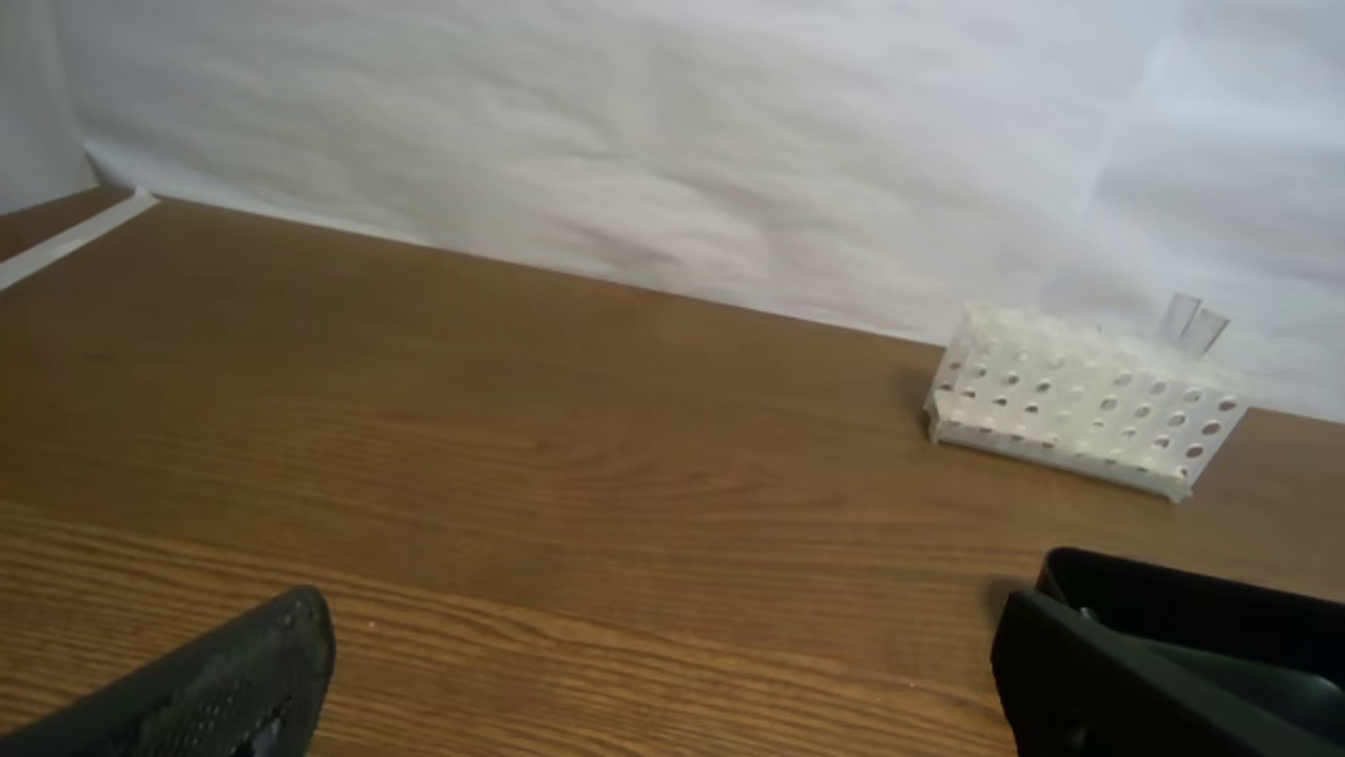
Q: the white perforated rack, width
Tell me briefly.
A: I'd put it at 3.8 in.
